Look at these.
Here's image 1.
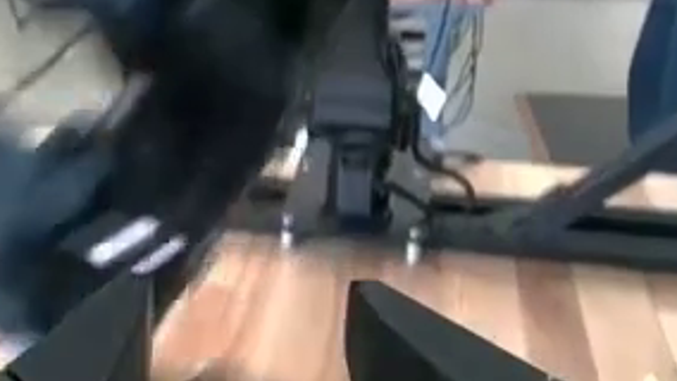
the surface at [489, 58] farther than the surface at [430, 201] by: 270 cm
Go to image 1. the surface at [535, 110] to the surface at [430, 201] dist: 228 cm
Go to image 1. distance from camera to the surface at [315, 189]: 75 cm
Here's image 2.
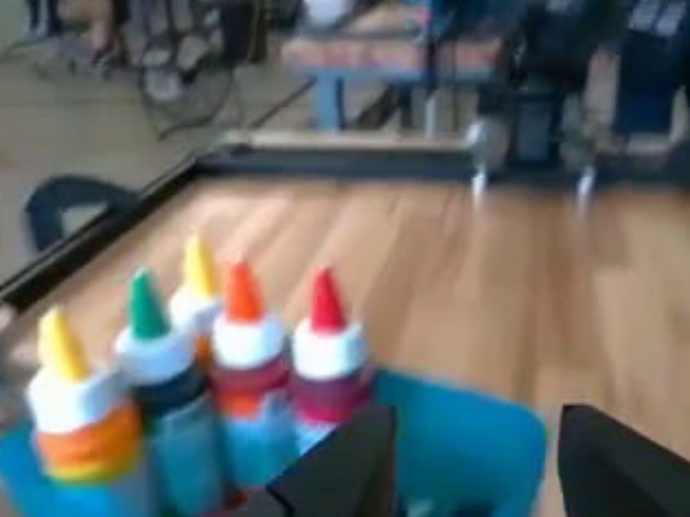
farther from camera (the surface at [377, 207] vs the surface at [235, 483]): The surface at [377, 207]
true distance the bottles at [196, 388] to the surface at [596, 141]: 59 cm
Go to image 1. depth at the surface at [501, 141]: 267 cm
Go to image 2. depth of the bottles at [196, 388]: 29 cm
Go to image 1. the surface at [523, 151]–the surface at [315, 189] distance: 196 cm
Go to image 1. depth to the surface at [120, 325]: 8 cm
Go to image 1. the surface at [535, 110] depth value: 291 cm
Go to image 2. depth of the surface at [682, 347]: 39 cm
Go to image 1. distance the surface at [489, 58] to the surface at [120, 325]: 346 cm
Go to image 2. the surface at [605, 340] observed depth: 41 cm
